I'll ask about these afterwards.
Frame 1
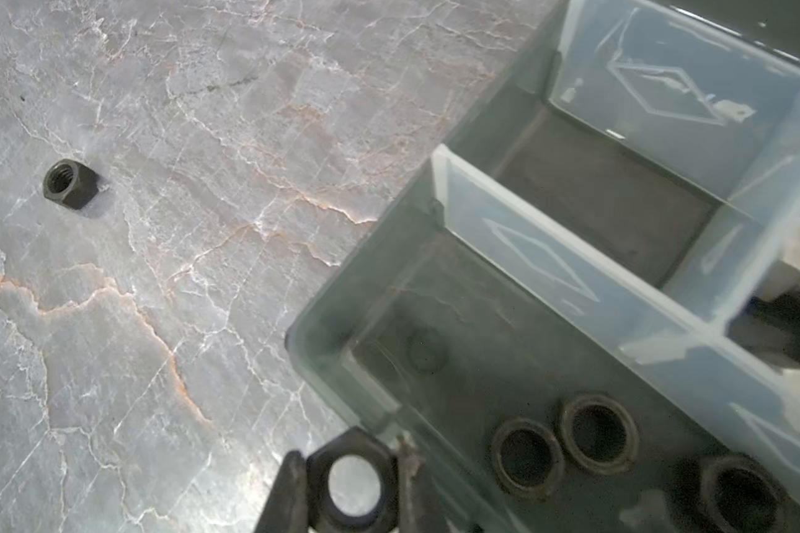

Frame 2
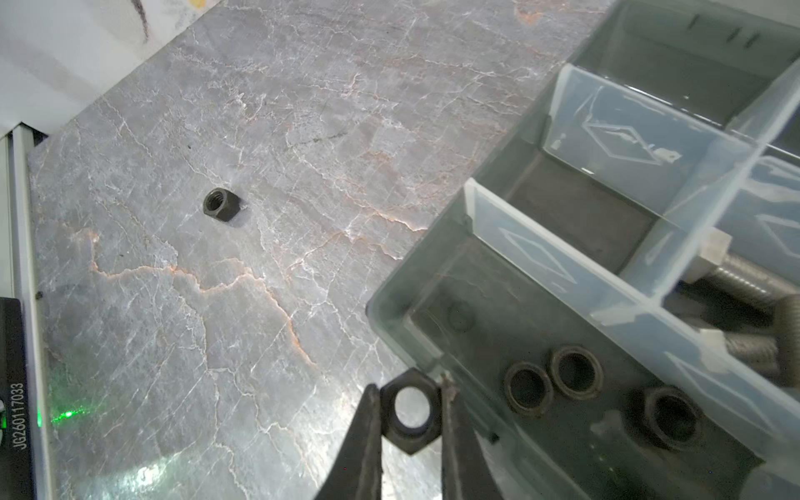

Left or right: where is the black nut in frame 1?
left

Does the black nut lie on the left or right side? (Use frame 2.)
left

